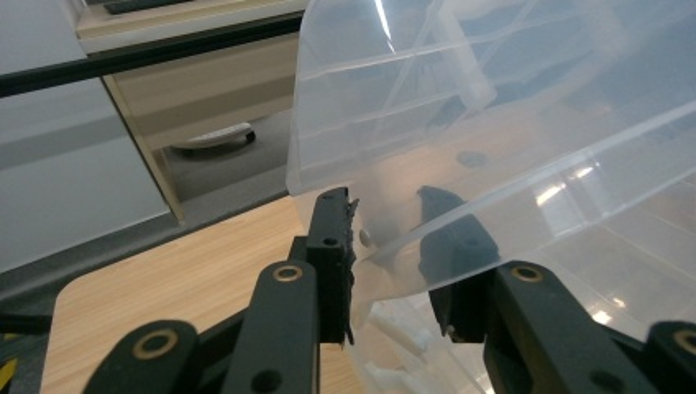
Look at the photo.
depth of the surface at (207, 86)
1260 mm
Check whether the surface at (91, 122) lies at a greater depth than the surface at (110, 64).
yes
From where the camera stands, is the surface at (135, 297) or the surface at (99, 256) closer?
the surface at (135, 297)
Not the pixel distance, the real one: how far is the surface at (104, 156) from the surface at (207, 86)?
418 mm
